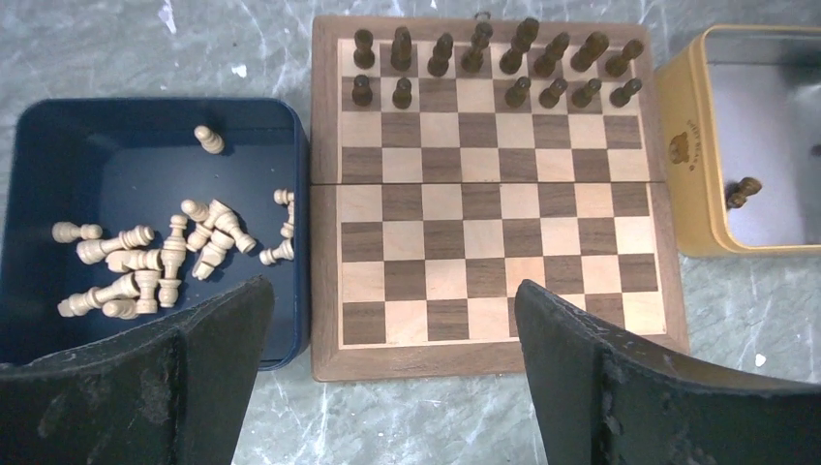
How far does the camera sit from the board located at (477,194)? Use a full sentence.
From the lens, the board is about 32.5 centimeters away.

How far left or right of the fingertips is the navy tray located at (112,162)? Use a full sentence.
To be in line with the navy tray, the fingertips should slide 23.1 centimeters left.

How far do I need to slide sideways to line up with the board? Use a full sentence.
The side-to-side move that centers the gripper on the board is 5.8 centimeters right.

